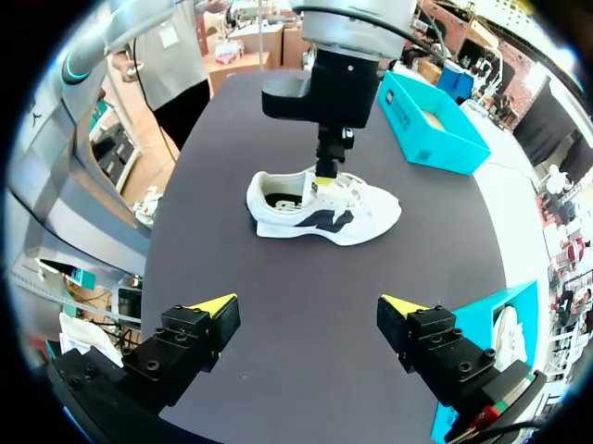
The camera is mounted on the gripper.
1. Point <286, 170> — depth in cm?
43.2
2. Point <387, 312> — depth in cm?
9.8
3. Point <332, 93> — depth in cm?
14.9
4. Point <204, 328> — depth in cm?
6.9
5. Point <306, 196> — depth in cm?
30.0
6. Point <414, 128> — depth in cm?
42.2
